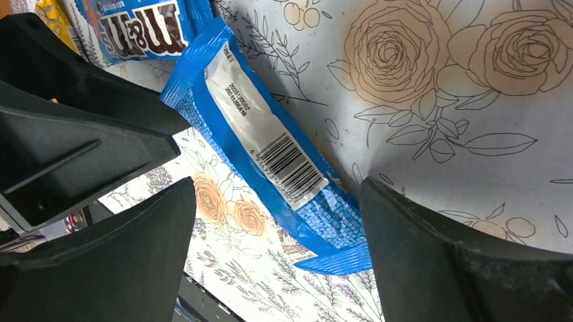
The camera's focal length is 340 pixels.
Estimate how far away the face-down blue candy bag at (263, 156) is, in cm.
16.7
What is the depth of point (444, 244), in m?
0.074
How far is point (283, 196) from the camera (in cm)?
15.6
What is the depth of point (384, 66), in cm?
13.0
